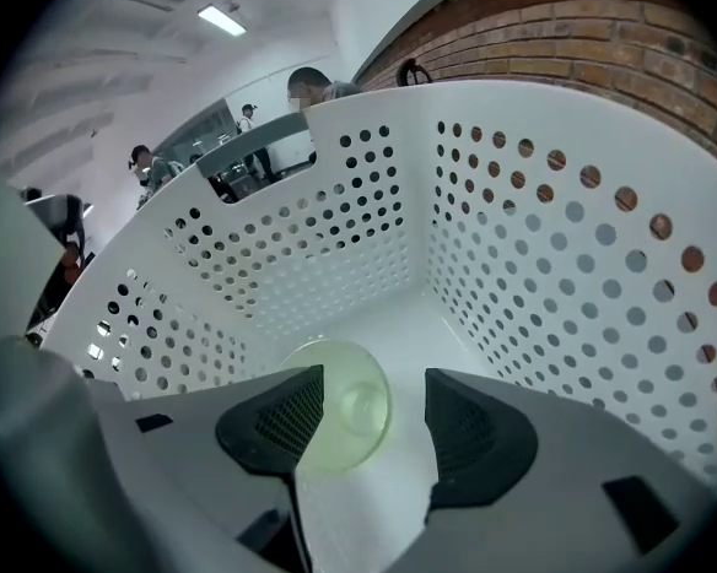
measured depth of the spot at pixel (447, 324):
0.198 m
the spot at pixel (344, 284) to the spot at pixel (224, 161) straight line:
0.151 m
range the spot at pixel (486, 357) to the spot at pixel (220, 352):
0.252 m
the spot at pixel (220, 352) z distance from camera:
0.150 m
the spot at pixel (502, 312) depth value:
0.108 m
